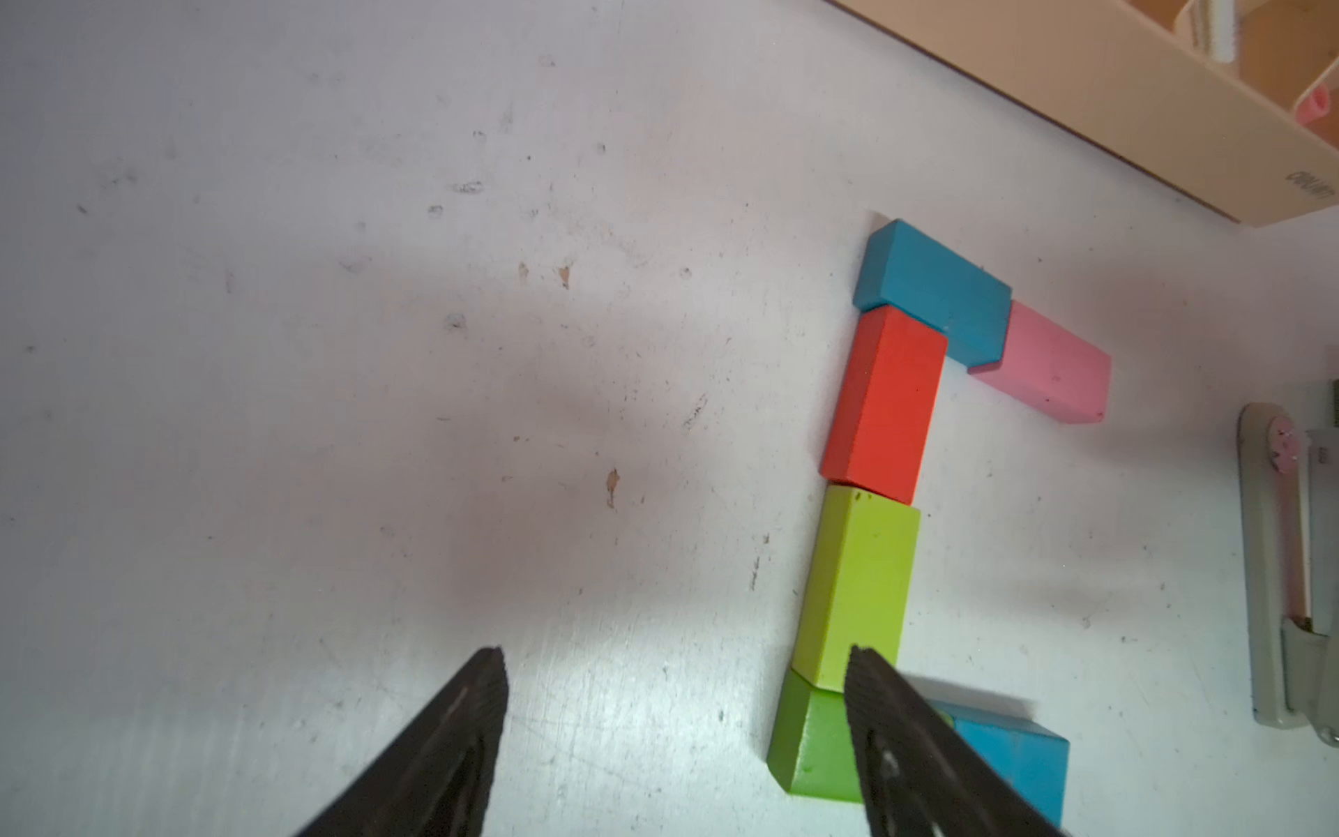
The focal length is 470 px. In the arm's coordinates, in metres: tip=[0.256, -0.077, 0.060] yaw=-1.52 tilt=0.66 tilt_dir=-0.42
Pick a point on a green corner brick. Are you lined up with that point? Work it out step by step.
Green corner brick: at (805, 745)
Spot straight below the gripper: (619, 609)
Gap right in the picture ≈ 0.054 m
Gap up in the picture ≈ -0.040 m
Picture right, in the arm's axes = (cos(yaw), sin(yaw)) = (cos(-1.52), sin(-1.52)) = (0.051, -0.999)
Picture up, in the arm's axes = (-sin(yaw), cos(yaw)) = (0.999, 0.051)
Move = gap right × picture right + gap up × picture up = 0.054 × (0.051, -0.999) + (-0.040) × (0.999, 0.051) = (-0.037, -0.056) m
New position = tip + move = (0.256, -0.077) + (-0.037, -0.056) = (0.219, -0.133) m
Length of the move = √((-0.037)² + (-0.056)²) = 0.067 m
Lined up (within 0.02 m)? 0.067 ≥ 0.02, so no
